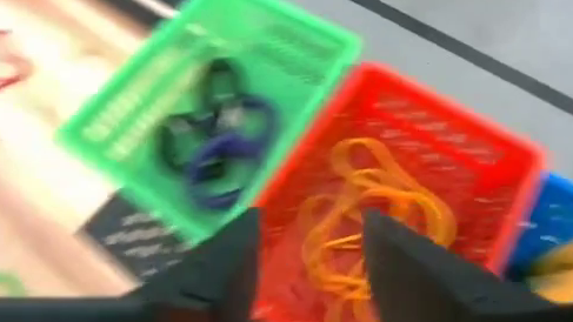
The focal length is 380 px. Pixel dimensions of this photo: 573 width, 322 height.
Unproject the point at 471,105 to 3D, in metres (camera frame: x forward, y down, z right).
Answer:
(1.395, -0.206, 0.679)

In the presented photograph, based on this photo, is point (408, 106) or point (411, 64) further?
point (411, 64)

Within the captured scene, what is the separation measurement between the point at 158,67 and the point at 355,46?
0.412ft

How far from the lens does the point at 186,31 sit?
251mm

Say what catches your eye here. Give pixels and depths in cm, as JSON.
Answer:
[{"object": "red basket", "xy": [498, 167], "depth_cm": 22.0}]

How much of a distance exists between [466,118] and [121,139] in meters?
0.205

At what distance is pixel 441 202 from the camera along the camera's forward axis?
0.795ft

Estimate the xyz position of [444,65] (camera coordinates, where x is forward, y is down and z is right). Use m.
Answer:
(1.466, -0.371, 0.610)

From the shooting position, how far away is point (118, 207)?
0.813 ft

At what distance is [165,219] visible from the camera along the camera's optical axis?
23.7 centimetres

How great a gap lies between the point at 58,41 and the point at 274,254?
0.426 metres

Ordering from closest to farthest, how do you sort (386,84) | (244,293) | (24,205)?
(244,293) < (386,84) < (24,205)

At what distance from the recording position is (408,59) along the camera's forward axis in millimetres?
1477

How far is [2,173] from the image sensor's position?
0.404 metres

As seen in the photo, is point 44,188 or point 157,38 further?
point 44,188

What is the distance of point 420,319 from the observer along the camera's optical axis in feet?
0.238

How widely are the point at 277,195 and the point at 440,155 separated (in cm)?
11.1

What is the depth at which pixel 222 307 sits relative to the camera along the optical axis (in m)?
0.062
